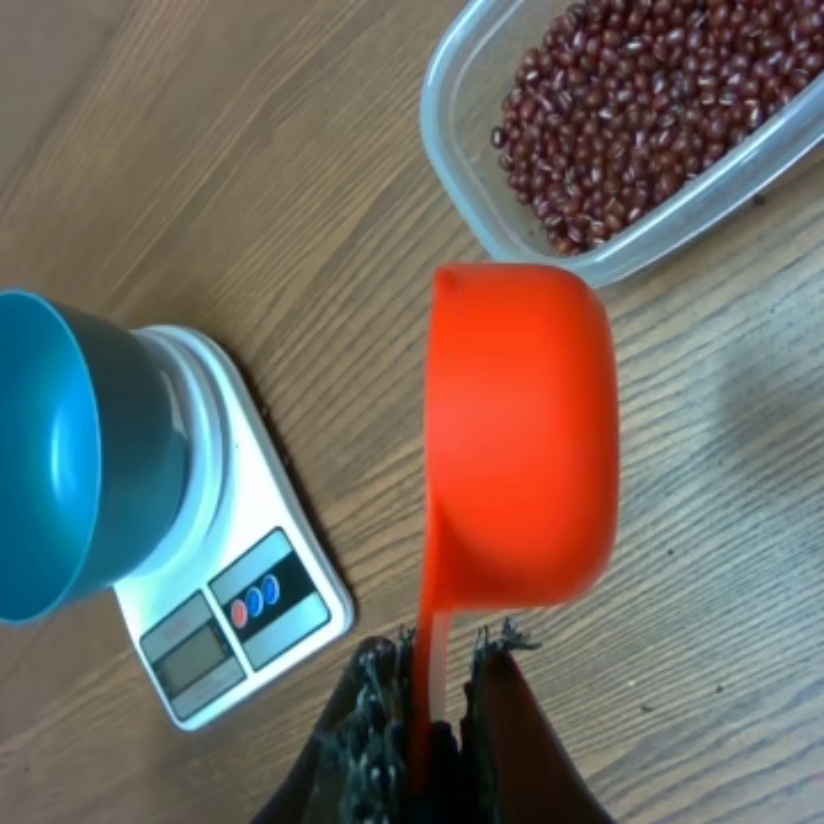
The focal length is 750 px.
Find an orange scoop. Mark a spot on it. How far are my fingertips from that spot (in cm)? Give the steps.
Where the fingertips would meet: at (457, 681), depth ≈ 9.5 cm
Orange scoop: at (523, 367), depth ≈ 9.3 cm
Forward = object depth - fingertip depth = 9.3 - 9.5 = -0.2 cm
Right of the fingertips ≈ 0.8 cm
Down from the fingertips ≈ -4.0 cm
Total distance = √(forward² + right² + down²) = √((-0.2)² + 0.8² + (-4.0)²) = 4.1 cm
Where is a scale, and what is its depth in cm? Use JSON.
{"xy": [232, 598], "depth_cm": 39.9}
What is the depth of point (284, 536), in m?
0.38
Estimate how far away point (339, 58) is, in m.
0.39
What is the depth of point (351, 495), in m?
0.38
